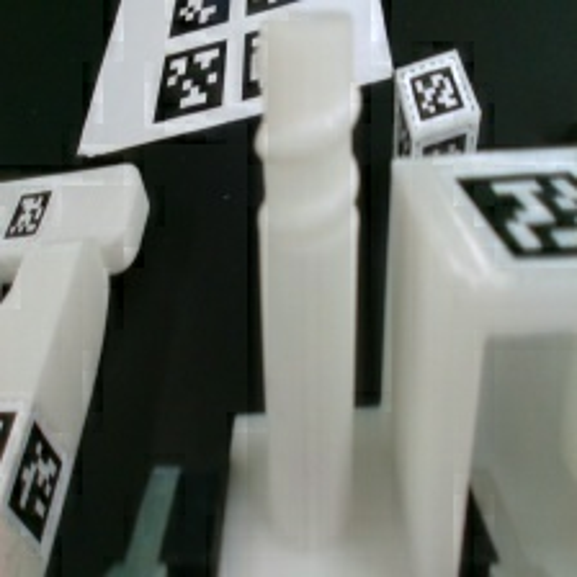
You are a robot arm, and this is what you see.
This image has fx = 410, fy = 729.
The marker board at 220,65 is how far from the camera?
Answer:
28.4cm
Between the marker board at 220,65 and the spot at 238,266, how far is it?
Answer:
11.2cm
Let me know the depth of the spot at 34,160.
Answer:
27.7cm
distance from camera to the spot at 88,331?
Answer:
19.1cm
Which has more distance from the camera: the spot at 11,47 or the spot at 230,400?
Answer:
the spot at 11,47
